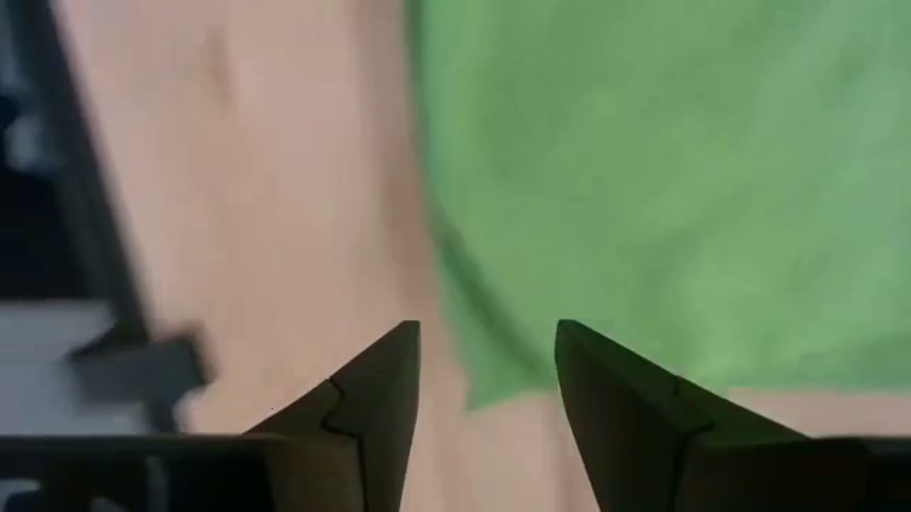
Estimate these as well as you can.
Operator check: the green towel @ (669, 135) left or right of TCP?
right
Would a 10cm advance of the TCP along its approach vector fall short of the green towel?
no
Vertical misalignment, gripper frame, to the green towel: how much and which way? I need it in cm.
3.9 up
